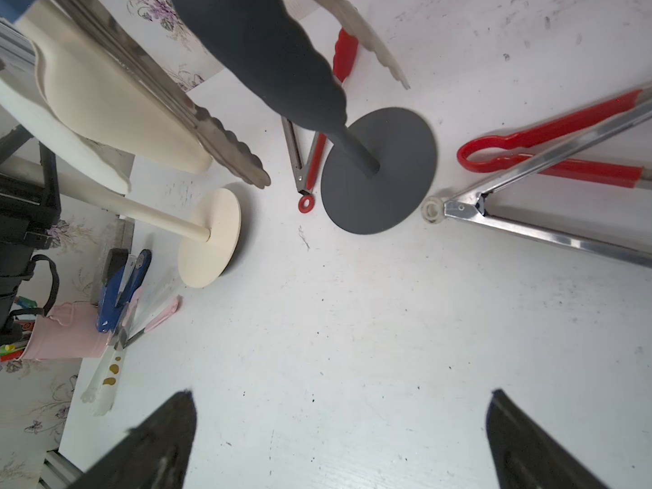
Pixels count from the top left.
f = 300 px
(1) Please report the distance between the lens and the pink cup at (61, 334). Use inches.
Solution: 21.3
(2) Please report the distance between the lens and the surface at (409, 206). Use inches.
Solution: 11.8
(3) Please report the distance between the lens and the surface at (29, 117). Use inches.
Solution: 6.8
